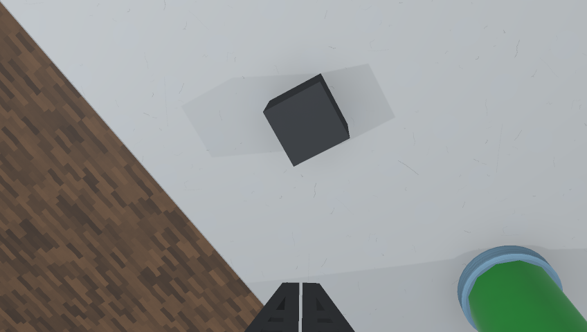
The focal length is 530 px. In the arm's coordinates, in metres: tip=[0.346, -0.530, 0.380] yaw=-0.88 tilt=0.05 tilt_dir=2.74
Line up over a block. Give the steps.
Block: pixel (306, 120)
Spot straight below the gripper: (318, 109)
Error right in the picture ~ -0.009 m
Error up in the picture ~ -0.008 m
Picture right, in the arm's axes = (cos(yaw), sin(yaw)) = (cos(-0.88), sin(-0.88)) = (0.637, -0.771)
Picture up, in the arm's axes = (-sin(yaw), cos(yaw)) = (0.771, 0.637)
Move = error right * picture right + error up * picture up = -0.009 * (0.637, -0.771) + (-0.008) * (0.771, 0.637) = (-0.012, 0.002) m
New position = tip + move = (0.346, -0.530) + (-0.012, 0.002) = (0.334, -0.528) m
Distance to move = sqrt((-0.012)**2 + 0.002**2) = 0.012 m
Lined up to begin with (within 0.02 m)? 0.012 < 0.02, so yes
